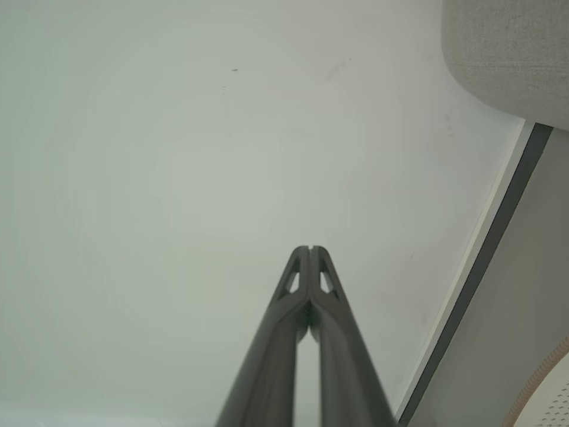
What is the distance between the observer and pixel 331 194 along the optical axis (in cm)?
57.2

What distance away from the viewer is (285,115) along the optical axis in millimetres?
518

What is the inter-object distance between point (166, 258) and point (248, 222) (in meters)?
0.20

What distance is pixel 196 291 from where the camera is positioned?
2.231 ft

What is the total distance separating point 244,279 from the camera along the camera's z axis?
2.173 feet

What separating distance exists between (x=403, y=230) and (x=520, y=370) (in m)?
0.38

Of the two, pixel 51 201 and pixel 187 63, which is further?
pixel 51 201

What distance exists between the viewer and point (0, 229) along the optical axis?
2.015 ft

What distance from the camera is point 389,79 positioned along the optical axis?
48.7cm

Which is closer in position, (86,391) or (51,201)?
(51,201)

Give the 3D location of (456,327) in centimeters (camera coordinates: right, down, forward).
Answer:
(45.4, 30.1, 70.2)

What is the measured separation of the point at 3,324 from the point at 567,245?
4.081 ft

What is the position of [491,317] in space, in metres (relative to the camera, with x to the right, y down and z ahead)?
(0.487, 0.245, 0.616)

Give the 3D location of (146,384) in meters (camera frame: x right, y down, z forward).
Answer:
(-0.396, 0.488, 0.820)

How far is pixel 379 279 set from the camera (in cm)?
65.1

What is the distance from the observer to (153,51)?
0.49m

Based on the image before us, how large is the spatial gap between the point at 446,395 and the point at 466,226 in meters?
0.52

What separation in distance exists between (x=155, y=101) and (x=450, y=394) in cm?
99.5

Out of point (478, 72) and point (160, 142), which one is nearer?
point (478, 72)

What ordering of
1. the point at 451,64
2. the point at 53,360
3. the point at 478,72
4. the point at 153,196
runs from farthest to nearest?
the point at 53,360
the point at 153,196
the point at 451,64
the point at 478,72

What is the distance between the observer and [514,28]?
0.689 ft

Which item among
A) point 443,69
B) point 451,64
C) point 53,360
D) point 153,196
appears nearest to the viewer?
point 451,64

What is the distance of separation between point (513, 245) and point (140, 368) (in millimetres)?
989
